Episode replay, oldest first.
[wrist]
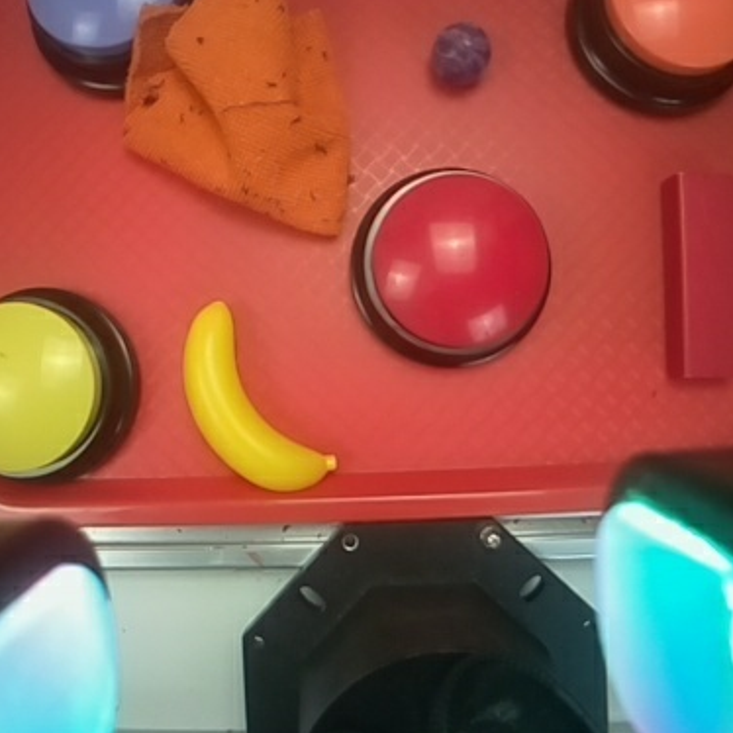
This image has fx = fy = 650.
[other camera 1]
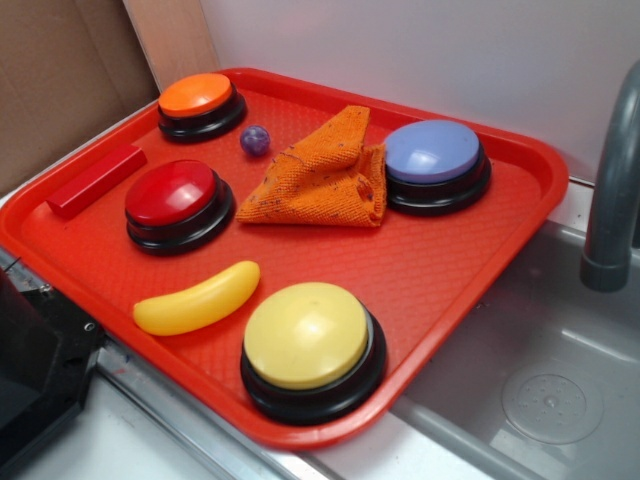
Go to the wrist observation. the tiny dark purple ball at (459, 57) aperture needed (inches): 0.9
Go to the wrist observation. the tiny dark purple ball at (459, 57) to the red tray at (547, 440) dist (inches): 6.8
